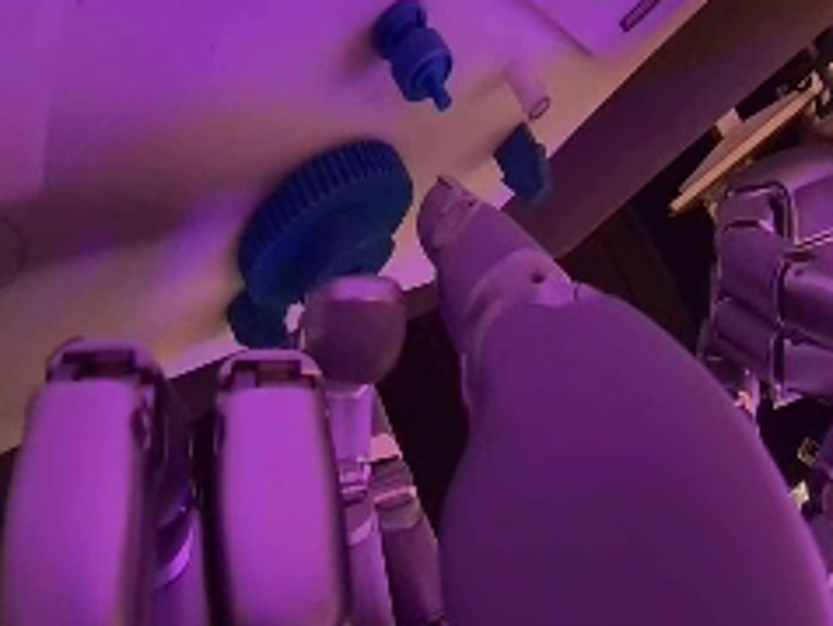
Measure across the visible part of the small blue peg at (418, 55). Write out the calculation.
Physical size ≈ 1.3 cm
Edge pixels: (391, 73), (444, 40)
Apparent size = √((444 - 391)² + (73 - 40)²) = 62 px
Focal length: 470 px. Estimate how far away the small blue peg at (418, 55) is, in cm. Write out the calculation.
Depth = focal length × physical size / apparent size = 470 × 1.3 / 62 = 9.9 cm
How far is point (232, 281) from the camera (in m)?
0.146
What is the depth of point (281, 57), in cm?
8.5
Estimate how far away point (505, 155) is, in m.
0.195
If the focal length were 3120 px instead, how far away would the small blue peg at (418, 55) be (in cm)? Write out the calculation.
Depth = focal length × physical size / apparent size = 3120 × 1.3 / 62 = 65.4 cm
